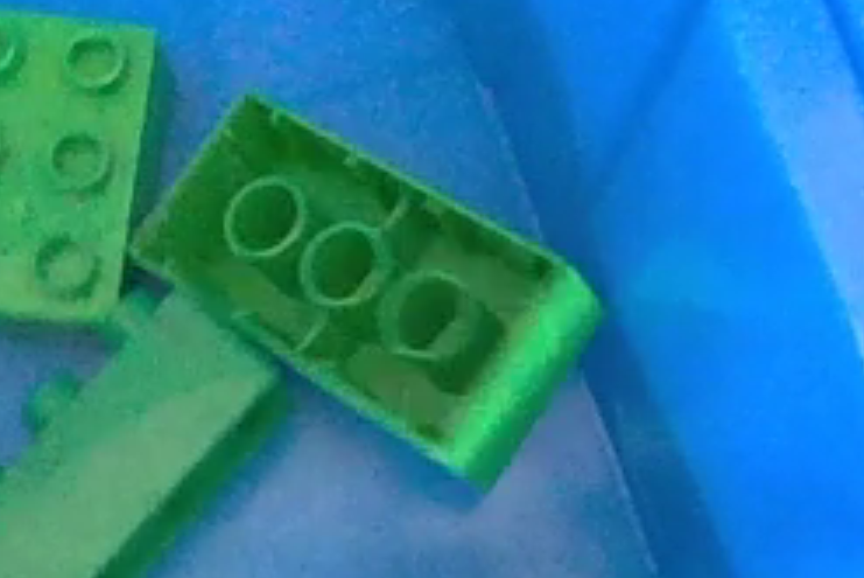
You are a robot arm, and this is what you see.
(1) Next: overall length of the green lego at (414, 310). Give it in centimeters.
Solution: 6.1 centimeters.
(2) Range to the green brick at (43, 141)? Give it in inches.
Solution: 8.3 inches.
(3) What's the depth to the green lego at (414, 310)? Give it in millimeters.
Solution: 189 millimeters.
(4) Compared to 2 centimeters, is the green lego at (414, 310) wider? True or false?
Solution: True.
